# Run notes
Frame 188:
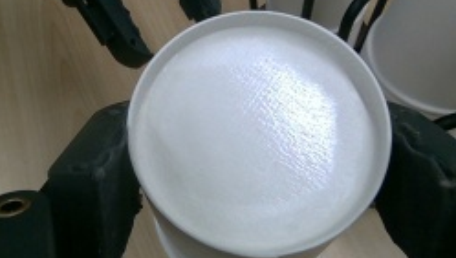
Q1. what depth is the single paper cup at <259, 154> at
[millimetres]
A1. 84 mm, roughly.

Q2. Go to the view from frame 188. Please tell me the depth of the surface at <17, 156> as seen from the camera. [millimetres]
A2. It's about 320 mm away.

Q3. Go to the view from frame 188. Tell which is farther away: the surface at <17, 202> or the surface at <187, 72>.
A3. The surface at <187, 72>, I'd say.

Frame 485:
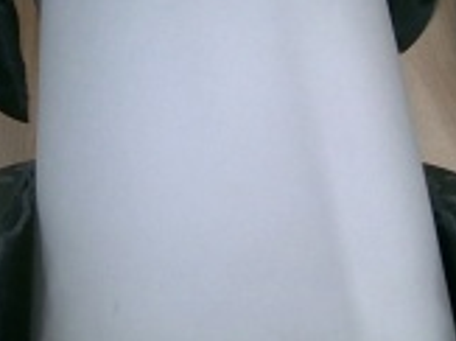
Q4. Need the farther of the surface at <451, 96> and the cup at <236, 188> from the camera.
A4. The surface at <451, 96> is the more distant one.

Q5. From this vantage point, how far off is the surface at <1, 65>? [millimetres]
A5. Maybe 119 mm.

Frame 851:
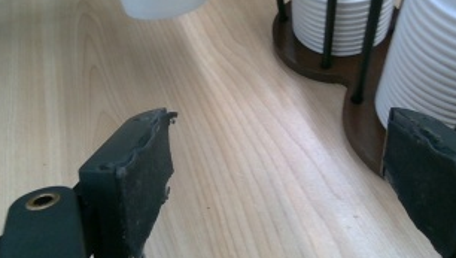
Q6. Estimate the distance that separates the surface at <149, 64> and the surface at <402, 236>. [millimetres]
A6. The distance is about 234 mm.

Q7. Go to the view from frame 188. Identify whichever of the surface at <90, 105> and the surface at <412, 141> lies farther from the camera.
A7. The surface at <90, 105>, I'd say.

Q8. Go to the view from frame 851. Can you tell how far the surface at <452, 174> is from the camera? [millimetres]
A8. Approximately 67 mm.

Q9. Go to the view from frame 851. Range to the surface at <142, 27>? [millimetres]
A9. Its depth is about 323 mm.

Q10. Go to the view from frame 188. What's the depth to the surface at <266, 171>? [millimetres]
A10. The surface at <266, 171> sits about 82 mm away.

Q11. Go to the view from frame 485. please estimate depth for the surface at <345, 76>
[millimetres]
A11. Maybe 77 mm.

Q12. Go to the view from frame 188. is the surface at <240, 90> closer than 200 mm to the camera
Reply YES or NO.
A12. YES

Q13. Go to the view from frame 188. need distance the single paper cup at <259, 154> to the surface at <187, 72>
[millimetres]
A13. Best guess: 25 mm.

